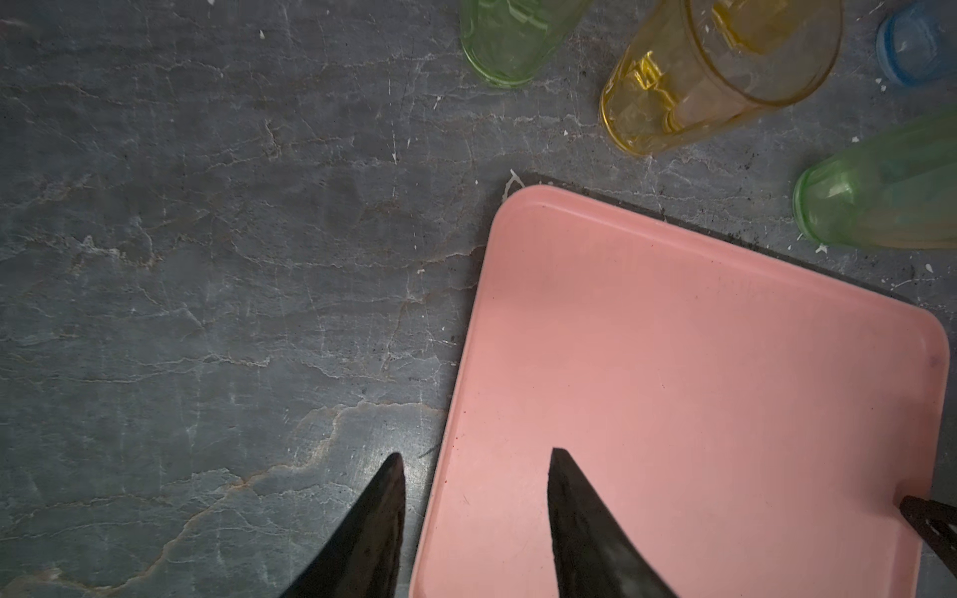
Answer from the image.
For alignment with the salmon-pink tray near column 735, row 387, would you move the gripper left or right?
right
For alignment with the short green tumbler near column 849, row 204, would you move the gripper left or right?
right
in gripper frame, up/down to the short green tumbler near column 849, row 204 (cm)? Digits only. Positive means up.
3.2
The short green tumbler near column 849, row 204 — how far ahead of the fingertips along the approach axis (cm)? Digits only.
15.5
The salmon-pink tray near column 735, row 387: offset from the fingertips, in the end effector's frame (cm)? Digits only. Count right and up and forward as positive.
(19.1, -8.5, 12.3)
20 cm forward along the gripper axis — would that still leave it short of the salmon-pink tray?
Nope.
